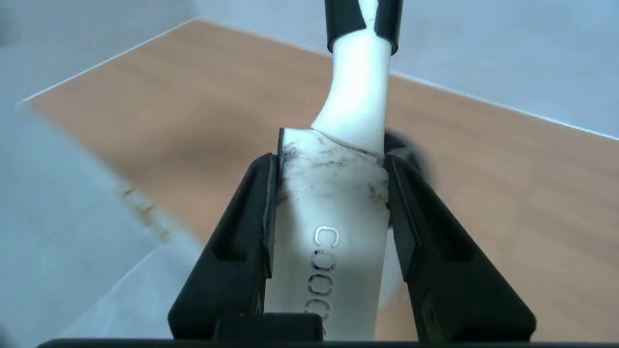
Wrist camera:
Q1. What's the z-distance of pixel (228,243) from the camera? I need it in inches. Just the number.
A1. 3.6

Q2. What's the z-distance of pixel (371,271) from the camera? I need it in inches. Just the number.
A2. 4.8

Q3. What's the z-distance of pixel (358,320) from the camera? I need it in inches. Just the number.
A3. 4.6

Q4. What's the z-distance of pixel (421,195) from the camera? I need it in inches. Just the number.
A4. 4.3

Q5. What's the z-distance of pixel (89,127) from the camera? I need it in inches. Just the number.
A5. 30.3

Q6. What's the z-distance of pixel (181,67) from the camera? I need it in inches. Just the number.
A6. 37.1

